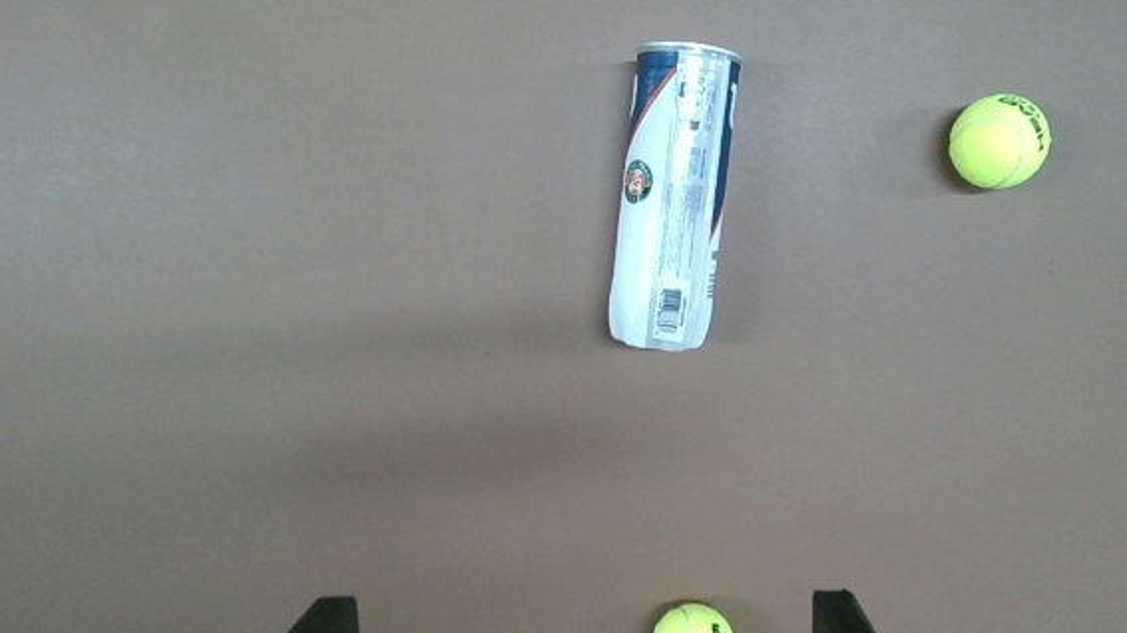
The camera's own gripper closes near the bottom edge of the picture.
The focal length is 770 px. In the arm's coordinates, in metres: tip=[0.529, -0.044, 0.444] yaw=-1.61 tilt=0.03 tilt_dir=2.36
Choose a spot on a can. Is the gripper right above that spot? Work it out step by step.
Can: pixel (683, 82)
Where the gripper would land: (629, 331)
Offset right in the picture ≈ 0.037 m
Offset up in the picture ≈ 0.167 m
Picture right, in the arm's axes = (cos(yaw), sin(yaw)) = (cos(-1.61), sin(-1.61)) = (-0.039, -0.999)
Picture up, in the arm's axes = (-sin(yaw), cos(yaw)) = (0.999, -0.039)
Move = offset right × picture right + offset up × picture up = 0.037 × (-0.039, -0.999) + 0.167 × (0.999, -0.039) = (0.165, -0.043) m
Goal = tip + move = (0.529, -0.044) + (0.165, -0.043) = (0.694, -0.087) m
Distance to move = √(0.165² + (-0.043)²) = 0.171 m
Lined up (within 0.02 m)? 0.171 ≥ 0.02, so no
